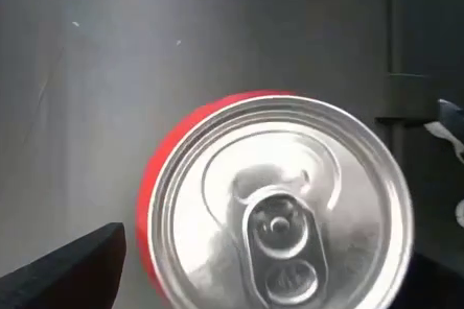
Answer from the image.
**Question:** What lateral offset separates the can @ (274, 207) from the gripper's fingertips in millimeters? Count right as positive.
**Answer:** +3

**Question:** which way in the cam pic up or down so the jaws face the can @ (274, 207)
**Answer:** up

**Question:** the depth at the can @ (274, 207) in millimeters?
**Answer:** 68

